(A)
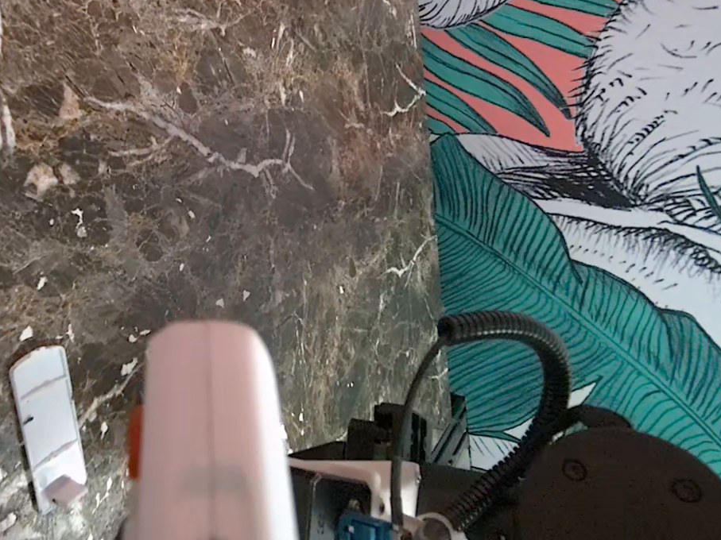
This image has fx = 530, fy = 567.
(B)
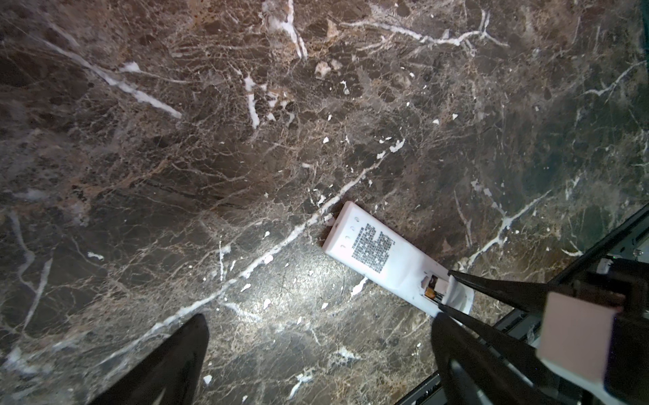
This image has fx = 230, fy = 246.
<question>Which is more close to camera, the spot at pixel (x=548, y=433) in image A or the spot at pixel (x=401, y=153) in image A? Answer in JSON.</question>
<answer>{"answer": "spot at pixel (x=548, y=433) in image A"}</answer>
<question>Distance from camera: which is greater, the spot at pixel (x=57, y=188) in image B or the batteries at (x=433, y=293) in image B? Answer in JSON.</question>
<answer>{"answer": "batteries at (x=433, y=293) in image B"}</answer>
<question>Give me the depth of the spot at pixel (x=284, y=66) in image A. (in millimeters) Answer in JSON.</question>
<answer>{"answer_mm": 391}</answer>
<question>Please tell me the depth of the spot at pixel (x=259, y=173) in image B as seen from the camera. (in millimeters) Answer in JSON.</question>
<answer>{"answer_mm": 192}</answer>
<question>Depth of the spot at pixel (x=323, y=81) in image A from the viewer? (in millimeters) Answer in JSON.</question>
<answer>{"answer_mm": 454}</answer>
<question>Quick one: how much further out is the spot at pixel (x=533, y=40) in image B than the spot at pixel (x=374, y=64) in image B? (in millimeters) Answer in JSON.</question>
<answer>{"answer_mm": 77}</answer>
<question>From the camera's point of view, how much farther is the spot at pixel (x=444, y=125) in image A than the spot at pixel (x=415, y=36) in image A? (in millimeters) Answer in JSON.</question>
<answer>{"answer_mm": 109}</answer>
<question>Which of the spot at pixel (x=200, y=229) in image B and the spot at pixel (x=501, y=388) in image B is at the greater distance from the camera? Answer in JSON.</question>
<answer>{"answer": "spot at pixel (x=200, y=229) in image B"}</answer>
